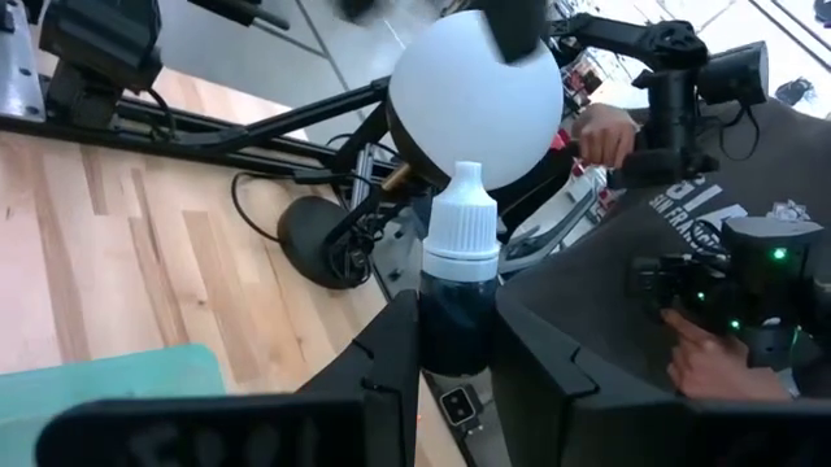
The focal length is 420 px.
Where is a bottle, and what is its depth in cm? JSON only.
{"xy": [460, 260], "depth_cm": 8.8}
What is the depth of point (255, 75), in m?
2.224
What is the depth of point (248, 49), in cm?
234.6
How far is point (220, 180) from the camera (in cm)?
56.3
